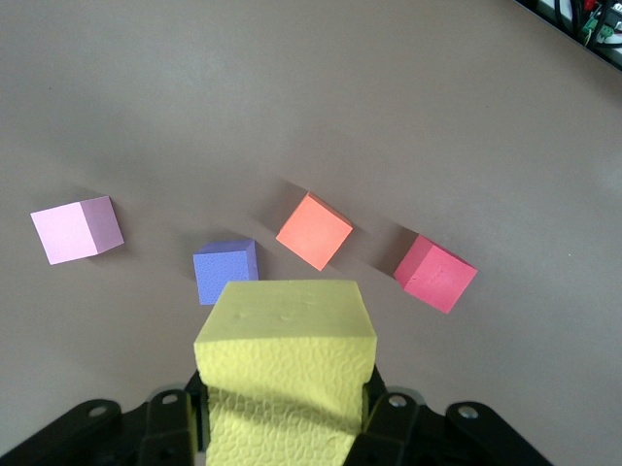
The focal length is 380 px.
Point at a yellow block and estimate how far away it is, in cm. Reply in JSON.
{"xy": [286, 349], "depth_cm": 12.0}
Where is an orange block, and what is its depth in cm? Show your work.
Position in the image: (316, 228)
Opposite edges: (297, 255), (332, 208)
Span in the image = sqrt((332 - 297)^2 + (255 - 208)^2) = 59 px
Real span ≈ 6.4 cm
Depth = focal length * real span / span in the image = 380 * 6.4 / 59 = 41.2 cm
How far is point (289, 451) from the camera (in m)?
0.127
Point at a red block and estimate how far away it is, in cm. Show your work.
Position in the image: (431, 274)
Opposite edges: (404, 256), (460, 293)
Span in the image = sqrt((460 - 404)^2 + (293 - 256)^2) = 67 px
Real span ≈ 7.8 cm
Depth = focal length * real span / span in the image = 380 * 7.8 / 67 = 44.2 cm
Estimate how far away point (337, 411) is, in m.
0.125
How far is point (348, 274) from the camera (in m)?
0.484
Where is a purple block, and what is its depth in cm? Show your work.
Position in the image: (76, 230)
Opposite edges: (71, 204), (84, 257)
Span in the image = sqrt((84 - 71)^2 + (257 - 204)^2) = 55 px
Real span ≈ 6.1 cm
Depth = focal length * real span / span in the image = 380 * 6.1 / 55 = 42.1 cm
